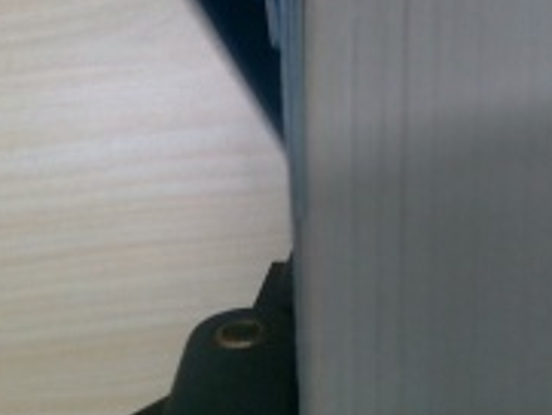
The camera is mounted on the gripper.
[INFO] the point at (x=166, y=132) z distance from camera: 30.9 cm
[INFO] measured depth of the thick blue-covered book near (x=541, y=184): 5.7 cm
[INFO] real distance the thick blue-covered book near (x=541, y=184) to the point at (x=41, y=352): 30.5 cm
